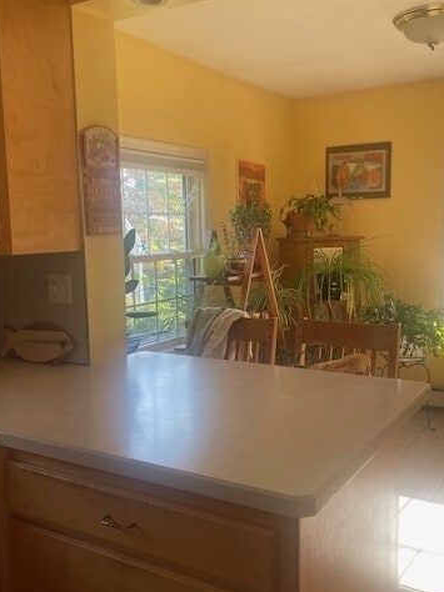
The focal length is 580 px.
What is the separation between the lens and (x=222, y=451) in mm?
1206

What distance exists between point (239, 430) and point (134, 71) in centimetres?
230

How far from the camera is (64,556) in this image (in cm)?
135

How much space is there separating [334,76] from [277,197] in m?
0.96

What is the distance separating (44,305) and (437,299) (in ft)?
10.0

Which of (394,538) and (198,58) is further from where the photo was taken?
(198,58)

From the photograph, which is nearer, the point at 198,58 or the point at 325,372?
the point at 325,372

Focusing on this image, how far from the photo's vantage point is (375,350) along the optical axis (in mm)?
2018

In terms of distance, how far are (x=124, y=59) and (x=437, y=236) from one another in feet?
8.24

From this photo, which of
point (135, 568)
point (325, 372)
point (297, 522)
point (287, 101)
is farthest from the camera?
point (287, 101)

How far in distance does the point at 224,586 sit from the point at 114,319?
1243 mm

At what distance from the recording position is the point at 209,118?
11.8 feet

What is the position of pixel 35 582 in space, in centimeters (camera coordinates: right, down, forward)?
(-45, 70, 142)

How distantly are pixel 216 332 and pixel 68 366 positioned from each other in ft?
1.96

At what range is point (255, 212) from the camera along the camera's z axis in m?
3.59

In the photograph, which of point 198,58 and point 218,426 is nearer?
point 218,426

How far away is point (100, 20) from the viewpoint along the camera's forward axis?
2068 mm

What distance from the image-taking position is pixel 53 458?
134 centimetres

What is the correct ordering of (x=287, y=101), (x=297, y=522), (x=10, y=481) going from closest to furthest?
(x=297, y=522) < (x=10, y=481) < (x=287, y=101)

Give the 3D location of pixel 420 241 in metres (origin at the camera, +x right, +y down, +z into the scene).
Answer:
(1.46, -0.40, 4.25)

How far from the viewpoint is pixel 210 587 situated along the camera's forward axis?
1.12 metres

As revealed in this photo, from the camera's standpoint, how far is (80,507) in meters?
1.31

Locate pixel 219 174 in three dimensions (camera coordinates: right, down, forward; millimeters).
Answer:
(-15, -769, 3682)
